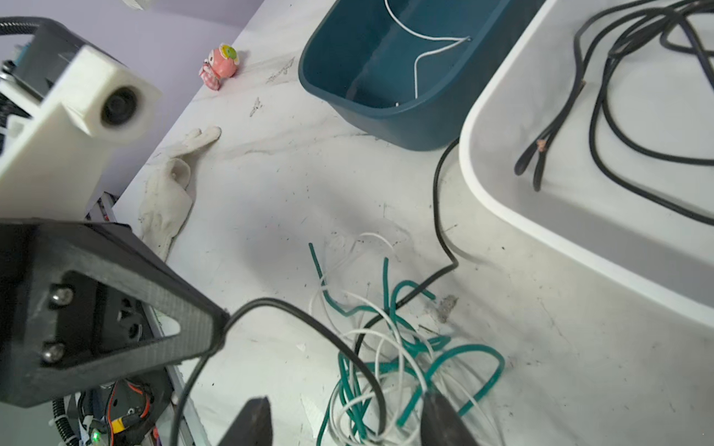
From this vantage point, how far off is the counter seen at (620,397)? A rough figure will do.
Roughly 18 centimeters from the viewpoint.
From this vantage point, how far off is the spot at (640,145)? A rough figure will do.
Roughly 22 centimeters from the viewpoint.
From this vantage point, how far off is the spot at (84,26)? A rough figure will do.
Roughly 48 centimeters from the viewpoint.
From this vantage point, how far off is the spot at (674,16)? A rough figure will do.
Roughly 23 centimeters from the viewpoint.
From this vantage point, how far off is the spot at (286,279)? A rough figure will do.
Roughly 31 centimeters from the viewpoint.
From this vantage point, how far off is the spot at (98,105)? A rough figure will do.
Roughly 15 centimeters from the viewpoint.
